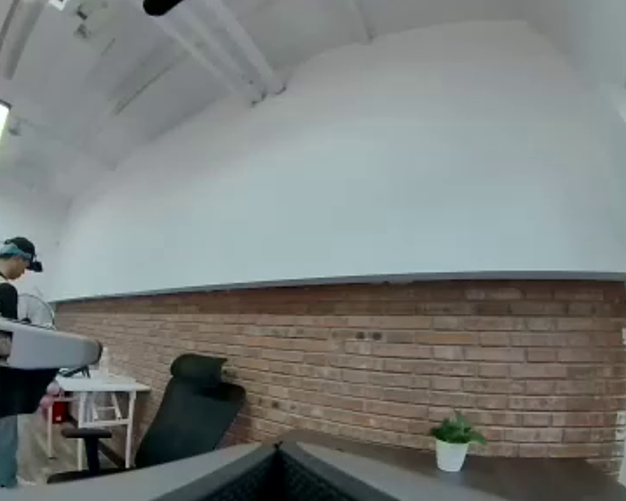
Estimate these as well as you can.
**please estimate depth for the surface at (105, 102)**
About 199.7 cm.

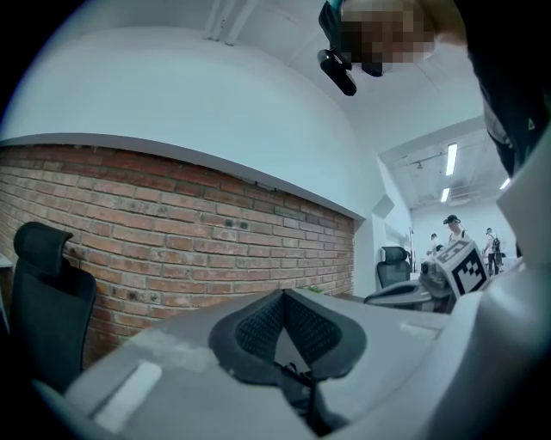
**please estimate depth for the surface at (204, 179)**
About 52.2 cm.

